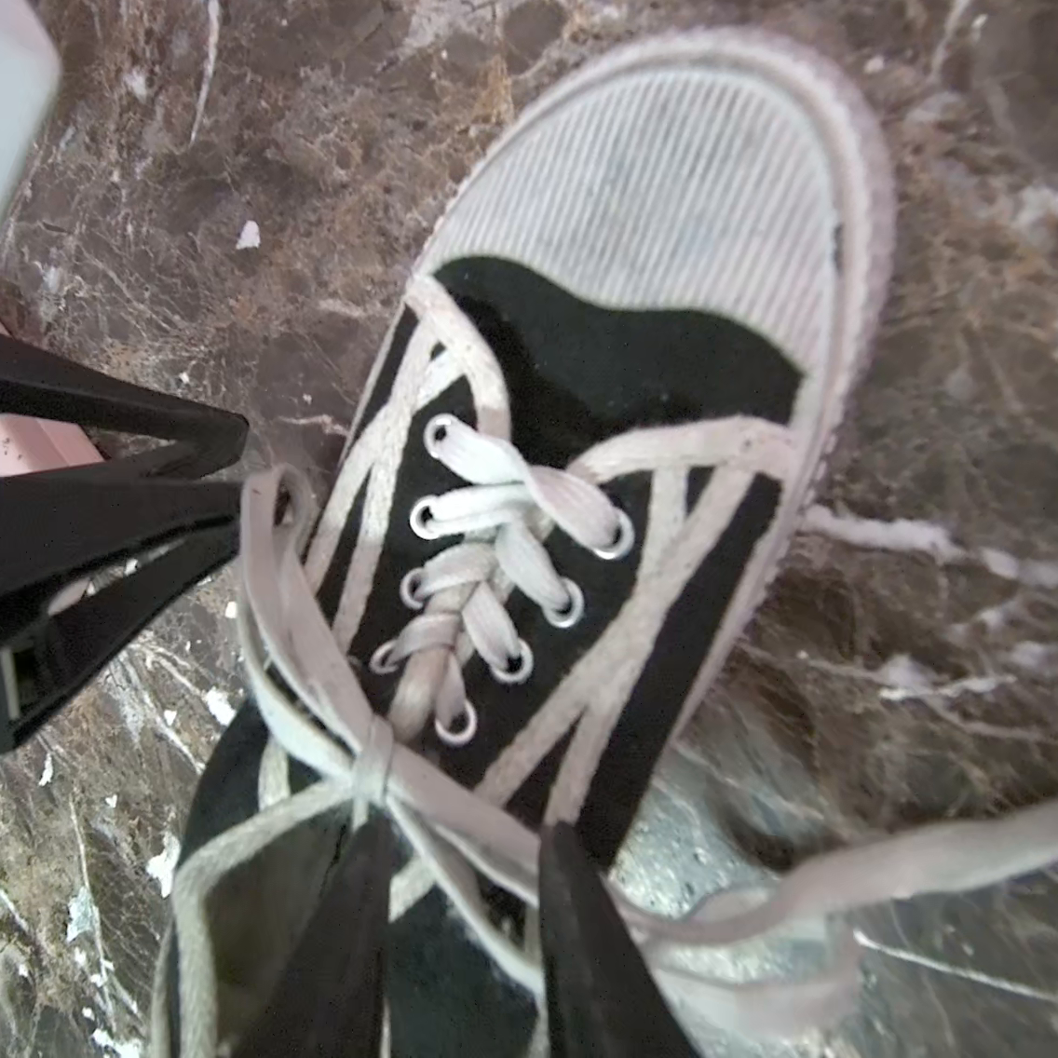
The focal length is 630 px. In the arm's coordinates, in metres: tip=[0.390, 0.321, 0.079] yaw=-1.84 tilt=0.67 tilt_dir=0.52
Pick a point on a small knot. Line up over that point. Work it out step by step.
Small knot: pixel (375, 764)
Going straight down, the gripper lands at: (485, 830)
Gap right in the picture ≈ -0.018 m
Gap up in the picture ≈ 0.010 m
Picture right, in the arm's axes = (cos(yaw), sin(yaw)) = (cos(-1.84), sin(-1.84)) = (-0.266, -0.964)
Picture up, in the arm's axes = (-sin(yaw), cos(yaw)) = (0.964, -0.266)
Move = gap right × picture right + gap up × picture up = -0.018 × (-0.266, -0.964) + 0.010 × (0.964, -0.266) = (0.014, 0.015) m
Target = tip + move = (0.390, 0.321) + (0.014, 0.015) = (0.404, 0.336) m
Length of the move = √(0.014² + 0.015²) = 0.021 m
Lined up before the move (within 0.02 m)? 0.021 ≥ 0.02, so no
